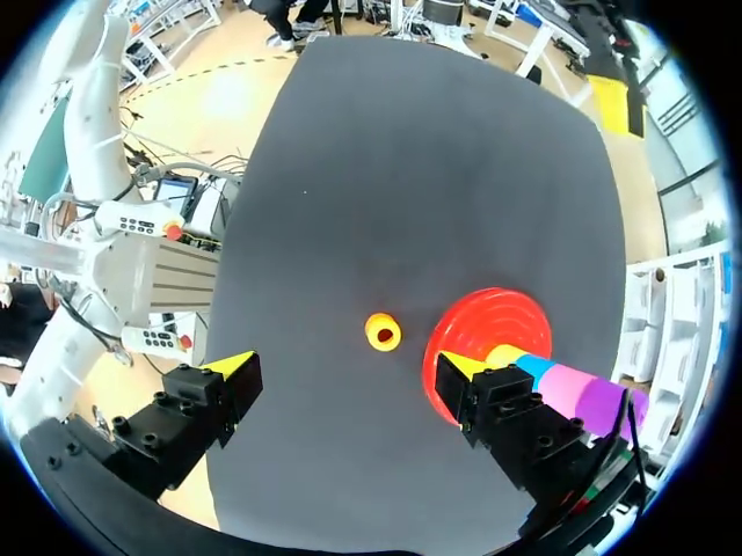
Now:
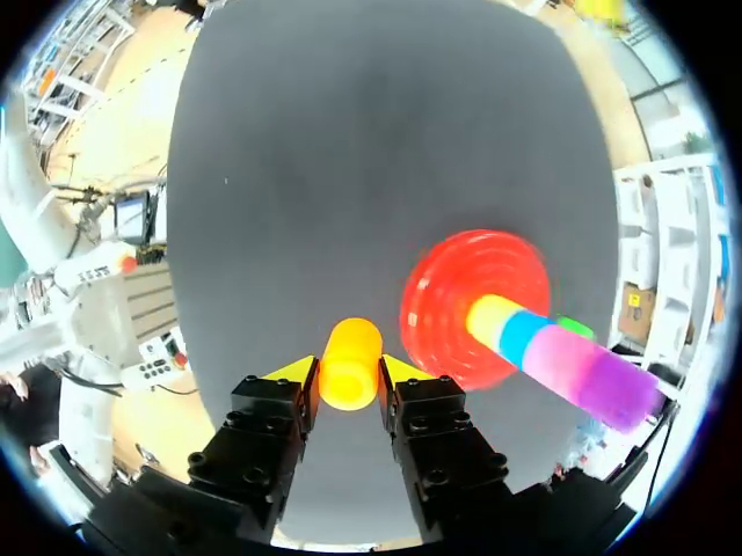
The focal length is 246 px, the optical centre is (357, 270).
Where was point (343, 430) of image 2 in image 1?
[336, 449]
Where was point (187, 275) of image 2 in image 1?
[234, 261]
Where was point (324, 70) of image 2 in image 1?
[406, 125]
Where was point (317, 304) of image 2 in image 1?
[353, 321]
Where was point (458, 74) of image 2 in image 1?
[510, 157]
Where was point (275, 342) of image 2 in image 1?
[302, 346]
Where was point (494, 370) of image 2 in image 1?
hidden
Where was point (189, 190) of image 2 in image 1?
[262, 187]
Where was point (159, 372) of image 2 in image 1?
[161, 344]
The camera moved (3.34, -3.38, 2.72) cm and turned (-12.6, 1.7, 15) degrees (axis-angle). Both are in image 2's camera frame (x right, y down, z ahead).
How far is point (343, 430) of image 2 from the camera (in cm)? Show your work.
In image 1: (336, 449)
Lens distortion: too large to triangulate
Depth by eye: about 24.8 cm
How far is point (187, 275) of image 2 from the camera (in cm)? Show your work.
In image 1: (234, 261)
Lens distortion: too large to triangulate
Depth by eye: about 22.7 cm
